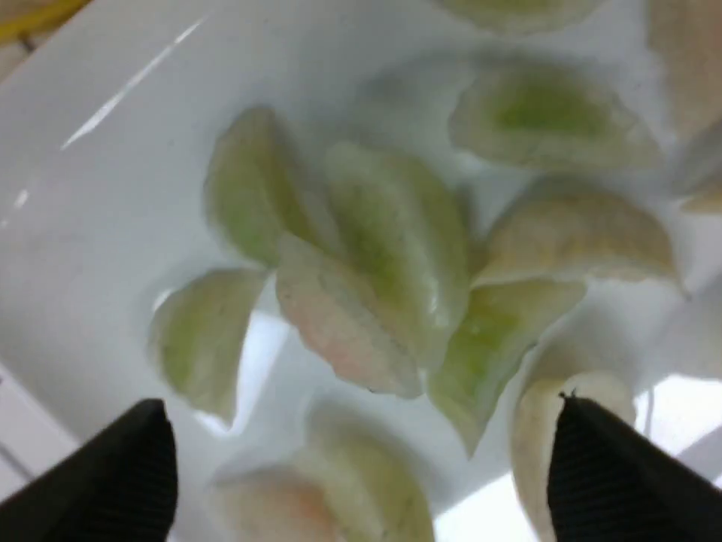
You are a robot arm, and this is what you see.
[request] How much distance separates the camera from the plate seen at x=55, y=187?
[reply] 16.6 centimetres
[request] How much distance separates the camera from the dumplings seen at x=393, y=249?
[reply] 16.5 centimetres
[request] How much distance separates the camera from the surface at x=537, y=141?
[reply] 15.8 centimetres
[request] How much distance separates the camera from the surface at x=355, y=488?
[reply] 20.2 centimetres
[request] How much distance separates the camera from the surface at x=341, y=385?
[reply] 19.6 centimetres
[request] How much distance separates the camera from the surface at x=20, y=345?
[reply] 18.1 centimetres
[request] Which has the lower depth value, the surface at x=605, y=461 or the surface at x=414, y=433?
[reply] the surface at x=605, y=461
